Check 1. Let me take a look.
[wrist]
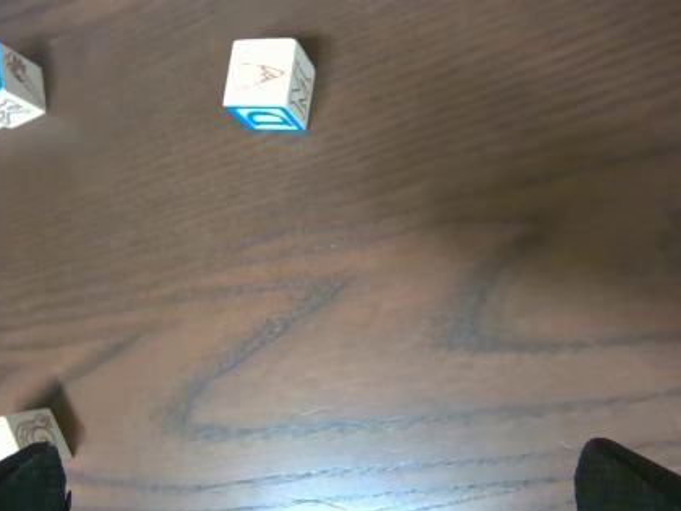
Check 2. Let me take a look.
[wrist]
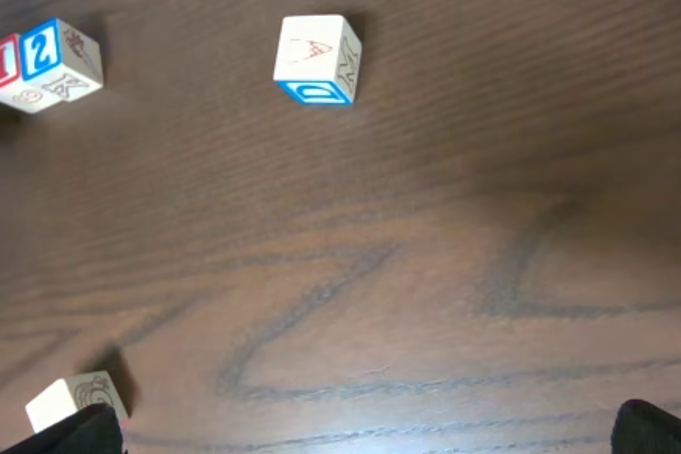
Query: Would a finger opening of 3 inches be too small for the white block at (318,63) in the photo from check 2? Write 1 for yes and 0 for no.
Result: 0
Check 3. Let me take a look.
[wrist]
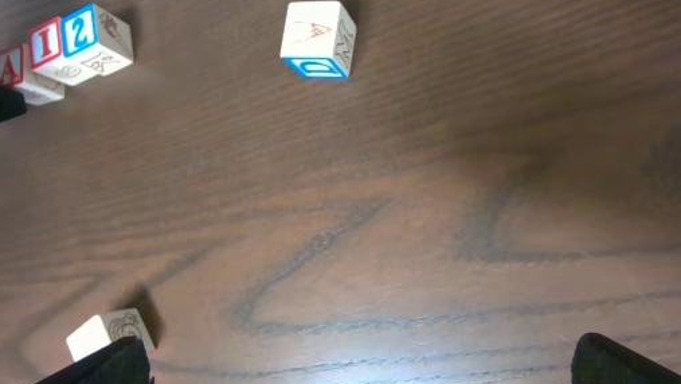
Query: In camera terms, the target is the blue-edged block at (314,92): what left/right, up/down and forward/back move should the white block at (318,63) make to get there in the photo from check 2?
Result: Left 0.1 inches, then down 0.3 inches, then forward 0.6 inches.
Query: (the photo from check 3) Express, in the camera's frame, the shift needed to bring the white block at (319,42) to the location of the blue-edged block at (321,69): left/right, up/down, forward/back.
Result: Right 0.0 inches, then down 0.4 inches, then forward 0.6 inches.
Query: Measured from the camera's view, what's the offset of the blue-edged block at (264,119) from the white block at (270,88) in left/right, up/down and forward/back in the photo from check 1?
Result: Left 0.1 inches, then down 0.3 inches, then forward 0.6 inches.
